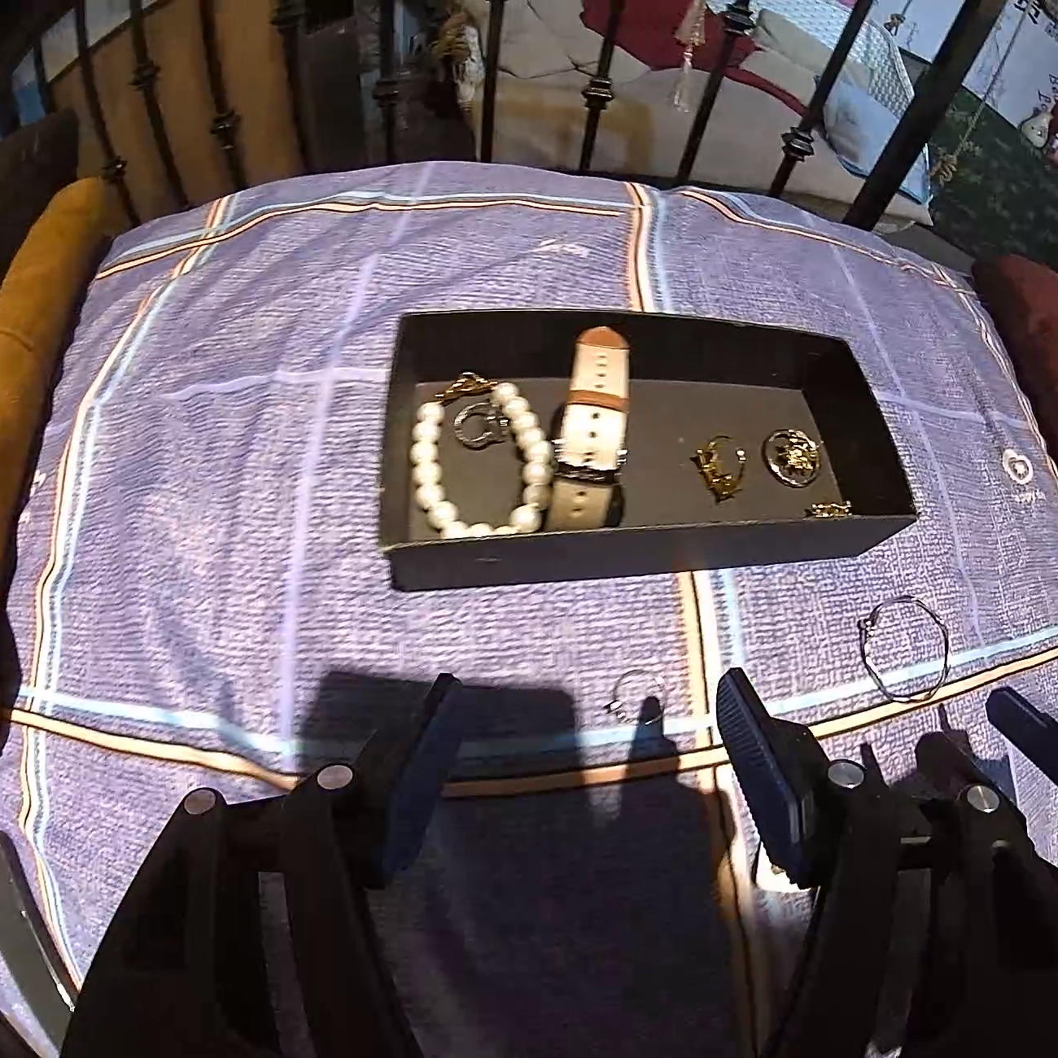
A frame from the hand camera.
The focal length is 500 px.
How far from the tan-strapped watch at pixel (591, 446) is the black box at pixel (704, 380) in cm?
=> 11.4 cm.
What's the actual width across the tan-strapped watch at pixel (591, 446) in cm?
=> 1.8 cm.
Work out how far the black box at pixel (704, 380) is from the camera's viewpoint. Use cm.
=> 22.5 cm.
